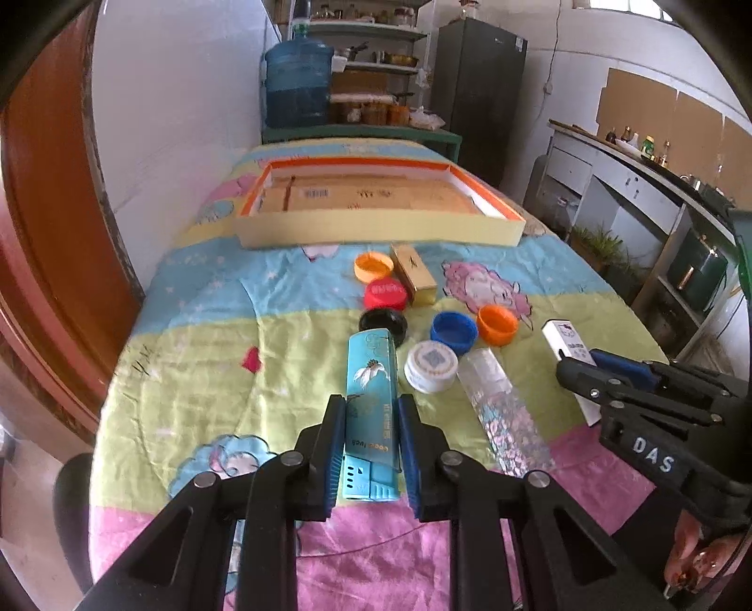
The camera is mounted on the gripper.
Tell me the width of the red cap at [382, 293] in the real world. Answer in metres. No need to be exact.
It's about 0.03 metres across.

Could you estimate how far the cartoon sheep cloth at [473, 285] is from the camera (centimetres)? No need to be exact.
23 centimetres, roughly.

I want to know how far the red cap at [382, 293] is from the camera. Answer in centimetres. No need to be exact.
Roughly 20 centimetres from the viewpoint.

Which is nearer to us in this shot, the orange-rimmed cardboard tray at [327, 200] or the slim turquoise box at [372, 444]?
The slim turquoise box is in front.

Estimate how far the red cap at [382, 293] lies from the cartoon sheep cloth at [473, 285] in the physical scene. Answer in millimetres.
87 millimetres

